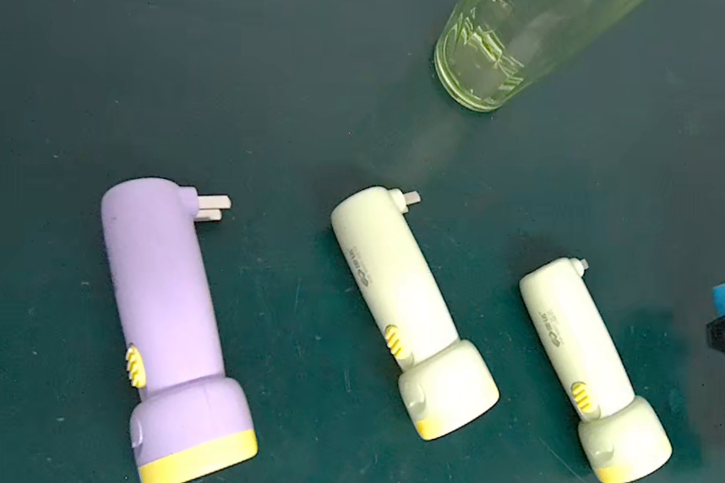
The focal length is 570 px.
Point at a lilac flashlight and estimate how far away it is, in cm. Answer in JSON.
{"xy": [190, 420], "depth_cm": 21.9}
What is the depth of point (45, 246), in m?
0.25
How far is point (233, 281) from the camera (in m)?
0.28
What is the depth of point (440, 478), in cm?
30.2
